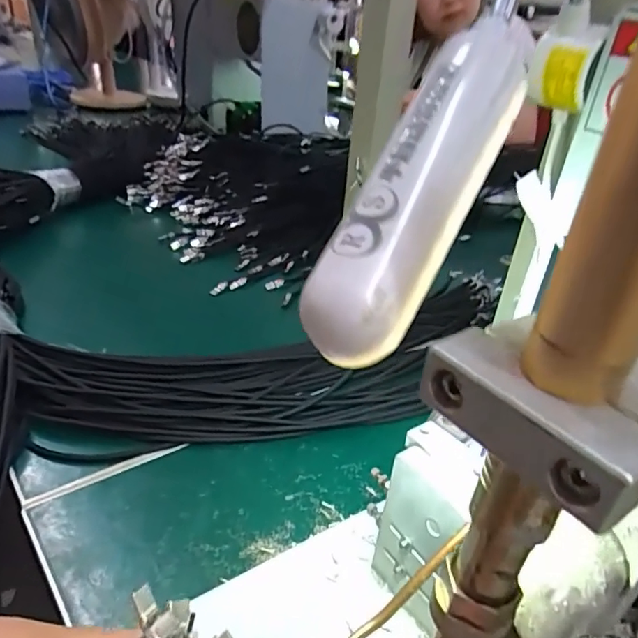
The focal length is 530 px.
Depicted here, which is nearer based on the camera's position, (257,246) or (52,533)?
(52,533)

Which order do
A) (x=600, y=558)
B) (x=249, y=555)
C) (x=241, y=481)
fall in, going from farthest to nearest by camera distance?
1. (x=241, y=481)
2. (x=249, y=555)
3. (x=600, y=558)

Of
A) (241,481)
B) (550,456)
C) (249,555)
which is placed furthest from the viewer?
(241,481)

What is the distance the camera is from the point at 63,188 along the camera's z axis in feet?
2.46

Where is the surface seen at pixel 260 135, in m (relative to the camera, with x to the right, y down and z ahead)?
(-0.106, -0.335, 1.001)

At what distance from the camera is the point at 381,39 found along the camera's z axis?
1061mm

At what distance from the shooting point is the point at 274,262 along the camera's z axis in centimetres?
65.9

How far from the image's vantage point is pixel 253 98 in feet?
3.74

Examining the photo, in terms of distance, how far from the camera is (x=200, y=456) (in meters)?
0.36

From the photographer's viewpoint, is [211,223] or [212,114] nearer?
[211,223]

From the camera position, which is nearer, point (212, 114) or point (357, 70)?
point (212, 114)

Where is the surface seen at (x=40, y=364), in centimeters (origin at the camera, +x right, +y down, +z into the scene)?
(-20.5, 3.4, 39.9)

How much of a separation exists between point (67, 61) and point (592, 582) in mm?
1594

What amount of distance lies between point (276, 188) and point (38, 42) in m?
2.27

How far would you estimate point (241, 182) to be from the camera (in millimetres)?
839

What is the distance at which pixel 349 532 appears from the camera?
30.4 centimetres

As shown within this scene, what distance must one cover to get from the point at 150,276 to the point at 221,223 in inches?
5.35

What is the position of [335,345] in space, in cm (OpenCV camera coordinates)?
(0.4, 0.6, 11.2)

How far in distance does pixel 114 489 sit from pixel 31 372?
0.12 m

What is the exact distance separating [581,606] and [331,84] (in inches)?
47.05

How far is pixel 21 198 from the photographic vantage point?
661mm

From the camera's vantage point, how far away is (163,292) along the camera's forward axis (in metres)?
0.77

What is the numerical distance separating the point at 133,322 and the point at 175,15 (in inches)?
30.98
